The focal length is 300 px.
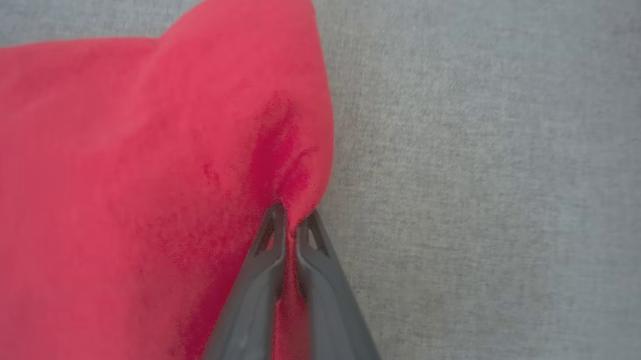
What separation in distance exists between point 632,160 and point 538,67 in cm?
5.7

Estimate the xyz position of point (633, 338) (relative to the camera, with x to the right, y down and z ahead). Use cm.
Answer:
(13.1, 6.6, 12.0)

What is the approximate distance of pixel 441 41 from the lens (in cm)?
13.9

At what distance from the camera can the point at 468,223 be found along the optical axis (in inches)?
4.95

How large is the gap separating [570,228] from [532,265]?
0.023 metres

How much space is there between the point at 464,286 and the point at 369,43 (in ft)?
0.365

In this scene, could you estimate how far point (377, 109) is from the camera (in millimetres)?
133

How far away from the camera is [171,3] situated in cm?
14.1

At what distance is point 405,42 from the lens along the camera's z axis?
0.455 ft

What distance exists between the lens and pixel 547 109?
134 millimetres

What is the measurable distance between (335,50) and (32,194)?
140mm

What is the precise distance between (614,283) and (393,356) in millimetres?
97

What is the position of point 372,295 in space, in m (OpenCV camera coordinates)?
(0.022, 0.047, 0.121)

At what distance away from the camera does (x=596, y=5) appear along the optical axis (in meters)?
0.146

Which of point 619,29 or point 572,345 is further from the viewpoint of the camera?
point 619,29

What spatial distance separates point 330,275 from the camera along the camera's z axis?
0.074 meters

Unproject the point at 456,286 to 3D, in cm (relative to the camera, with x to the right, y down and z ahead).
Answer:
(5.5, 4.4, 12.2)

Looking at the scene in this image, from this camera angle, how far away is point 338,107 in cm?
13.2

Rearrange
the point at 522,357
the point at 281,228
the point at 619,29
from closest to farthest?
the point at 281,228, the point at 522,357, the point at 619,29

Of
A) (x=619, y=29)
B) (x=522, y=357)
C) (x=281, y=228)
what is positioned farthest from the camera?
(x=619, y=29)

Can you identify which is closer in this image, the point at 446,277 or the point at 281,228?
the point at 281,228

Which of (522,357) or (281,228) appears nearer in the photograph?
(281,228)

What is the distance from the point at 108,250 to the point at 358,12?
0.142 m
